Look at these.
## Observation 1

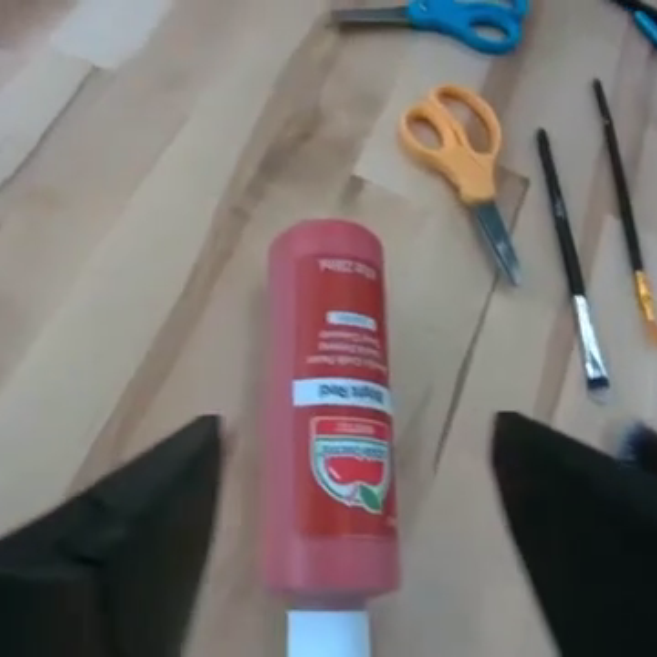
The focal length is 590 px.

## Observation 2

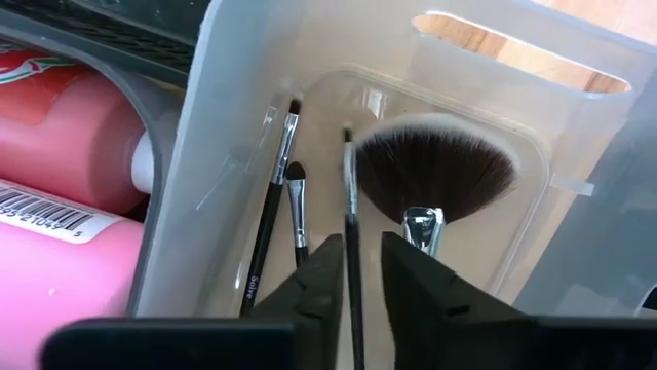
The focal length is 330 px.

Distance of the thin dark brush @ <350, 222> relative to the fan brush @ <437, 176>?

approx 0.043 m

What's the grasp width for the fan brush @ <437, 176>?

0.033 m wide.

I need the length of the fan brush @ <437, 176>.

0.064 m.

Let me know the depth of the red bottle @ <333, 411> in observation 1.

0.201 m or so.

